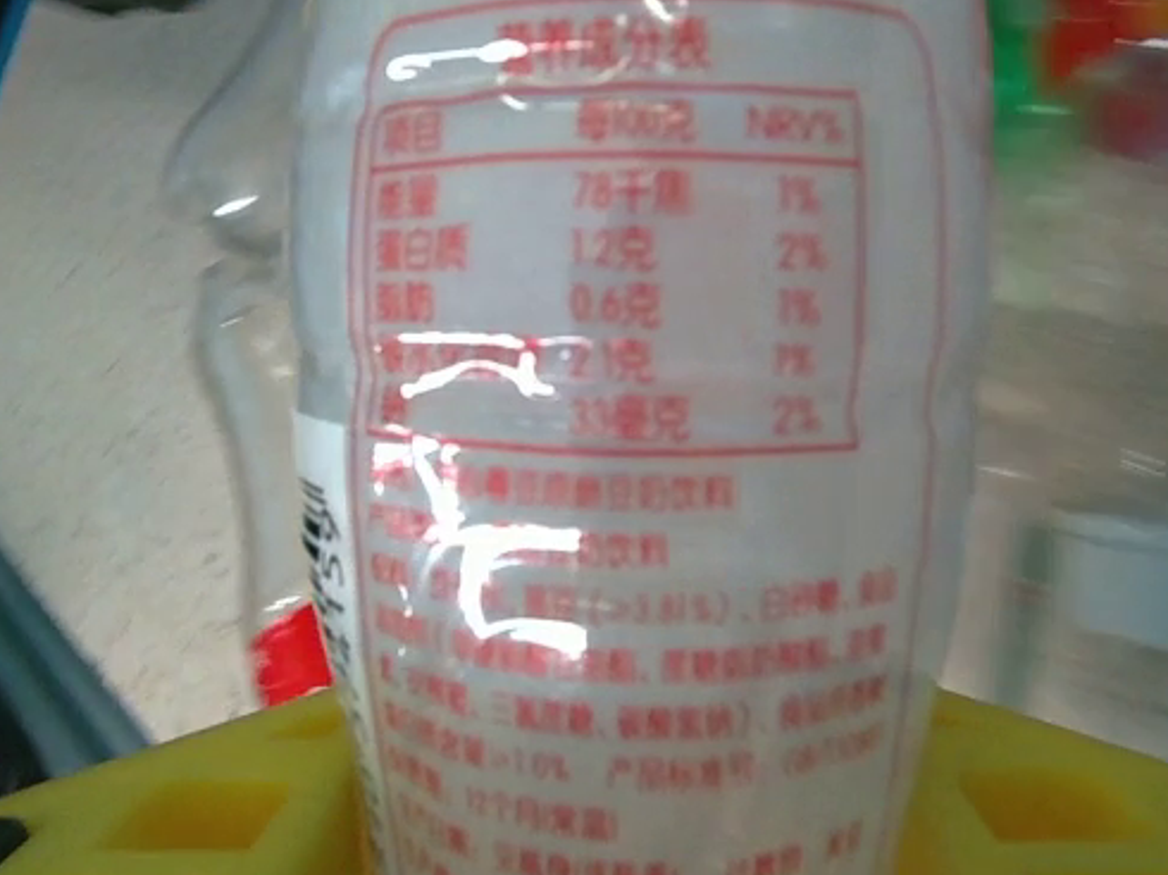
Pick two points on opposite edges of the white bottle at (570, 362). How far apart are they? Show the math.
Real span ≈ 4.5 cm
Edges: (299, 362), (973, 362)
Span in the image = 973 − 299 = 674 px
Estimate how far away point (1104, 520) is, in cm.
13.1
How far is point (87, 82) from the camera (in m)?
0.502
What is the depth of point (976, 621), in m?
0.180
